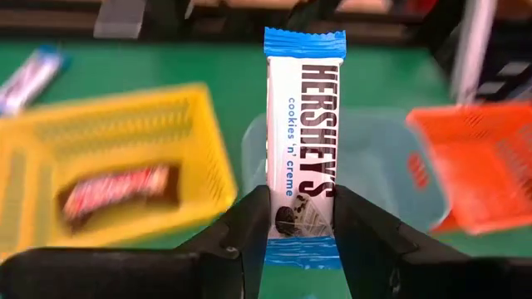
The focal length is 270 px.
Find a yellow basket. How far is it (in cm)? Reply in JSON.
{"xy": [143, 128], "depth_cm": 23.9}
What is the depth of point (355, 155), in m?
0.271
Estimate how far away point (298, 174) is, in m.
0.096
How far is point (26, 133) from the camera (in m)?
0.206
